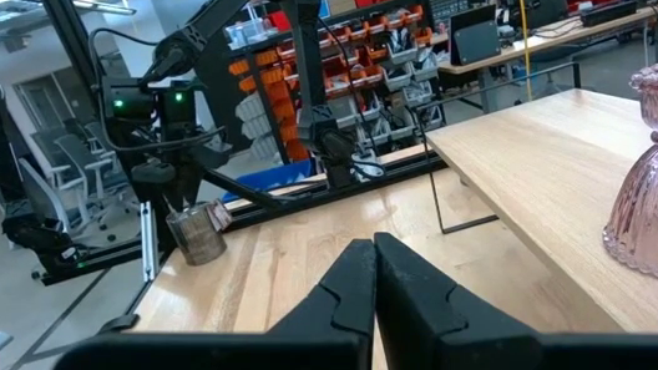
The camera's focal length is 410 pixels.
Operator: Less than 50 centimeters from the camera: is that where pixel (x=588, y=253) is?
Robot: Yes.
Operator: What margin of depth does pixel (x=328, y=1) have over pixel (x=142, y=197) (cm)? Roughly is fine. Tell me briefly.
Robot: Pixel (x=328, y=1) sits deeper in the scene than pixel (x=142, y=197), by 144 centimeters.
Operator: How far are pixel (x=404, y=315) and pixel (x=222, y=292) from each other (cm)? Roughly is fine. Tell me briefly.
Robot: Pixel (x=222, y=292) lies at a distance from pixel (x=404, y=315) of about 57 centimeters.
Operator: How far does the camera sit from pixel (x=49, y=303) (cm)? Roughly is fine. Tell me briefly.
Robot: Measured from the camera, pixel (x=49, y=303) is 288 centimeters away.
